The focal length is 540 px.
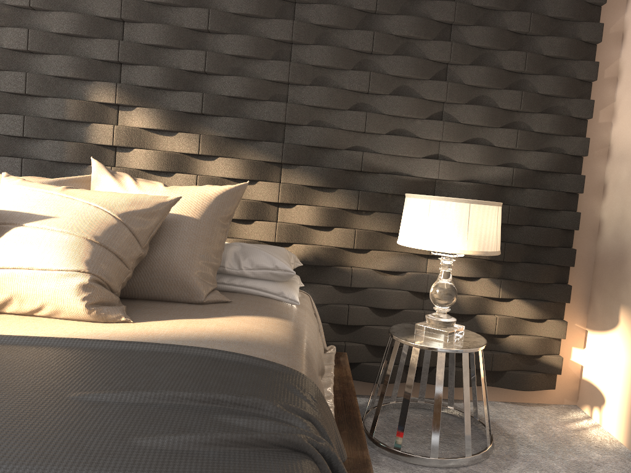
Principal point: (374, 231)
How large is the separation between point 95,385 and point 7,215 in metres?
0.88

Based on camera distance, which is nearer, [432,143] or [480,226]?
[480,226]

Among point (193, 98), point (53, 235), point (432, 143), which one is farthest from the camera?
point (432, 143)

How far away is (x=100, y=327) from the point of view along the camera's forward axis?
5.23ft

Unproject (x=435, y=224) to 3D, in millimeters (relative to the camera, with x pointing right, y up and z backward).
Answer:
(249, 27, -2240)

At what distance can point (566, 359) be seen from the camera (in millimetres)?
3066

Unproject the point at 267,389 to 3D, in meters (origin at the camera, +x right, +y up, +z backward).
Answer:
(-0.25, -0.37, -1.28)

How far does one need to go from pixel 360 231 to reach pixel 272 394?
5.13 feet

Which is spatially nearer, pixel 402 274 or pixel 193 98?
pixel 193 98

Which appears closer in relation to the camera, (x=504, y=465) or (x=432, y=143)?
(x=504, y=465)

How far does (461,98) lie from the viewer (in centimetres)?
279

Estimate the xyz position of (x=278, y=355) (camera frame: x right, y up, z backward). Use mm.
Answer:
(-288, -370, -1611)

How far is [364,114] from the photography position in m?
2.73

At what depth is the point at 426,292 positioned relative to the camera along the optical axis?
9.31 ft

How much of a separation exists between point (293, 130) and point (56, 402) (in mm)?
1888

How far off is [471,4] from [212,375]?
7.51ft

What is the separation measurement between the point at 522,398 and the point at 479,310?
0.61m

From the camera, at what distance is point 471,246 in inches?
87.7

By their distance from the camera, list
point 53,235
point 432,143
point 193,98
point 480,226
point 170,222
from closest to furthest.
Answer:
1. point 53,235
2. point 170,222
3. point 480,226
4. point 193,98
5. point 432,143

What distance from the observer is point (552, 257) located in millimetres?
2934

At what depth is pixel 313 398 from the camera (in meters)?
1.35

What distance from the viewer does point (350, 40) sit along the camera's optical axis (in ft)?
8.89

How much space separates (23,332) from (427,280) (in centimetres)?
183
